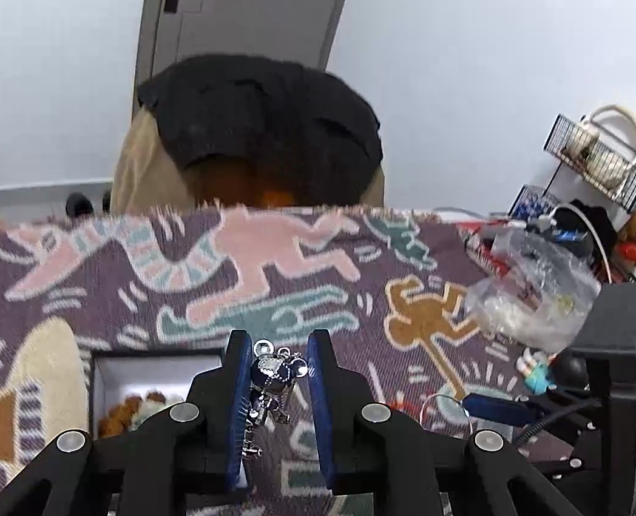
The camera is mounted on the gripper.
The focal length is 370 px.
[INFO] point [243, 14]–point [564, 326] distance (inches): 62
[INFO] point [396, 473]–point [564, 448] distance (inches): 18
[INFO] point [224, 18]–point [522, 110] distance (inches): 47
